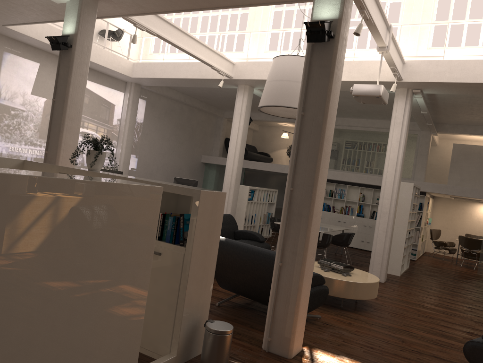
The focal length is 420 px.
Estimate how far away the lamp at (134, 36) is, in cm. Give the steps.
Opposite edges: (136, 27), (135, 44)
Real size ≈ 35.5 cm
Apparent size = √((136 - 135)² + (44 - 27)²) = 17 px
Depth = focal length · real size / apparent size = 420 · 35.5 / 17 = 877.1 cm
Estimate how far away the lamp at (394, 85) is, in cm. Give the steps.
Opposite edges: (396, 77), (392, 92)
Real size ≈ 36.1 cm
Apparent size = √((396 - 392)² + (92 - 77)²) = 16 px
Depth = focal length · real size / apparent size = 420 · 36.1 / 16 = 947.6 cm
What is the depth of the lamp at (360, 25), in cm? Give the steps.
Opposite edges: (363, 12), (356, 36)
Real size ≈ 38.4 cm
Apparent size = √((363 - 356)² + (36 - 12)²) = 25 px
Depth = focal length · real size / apparent size = 420 · 38.4 / 25 = 645.1 cm
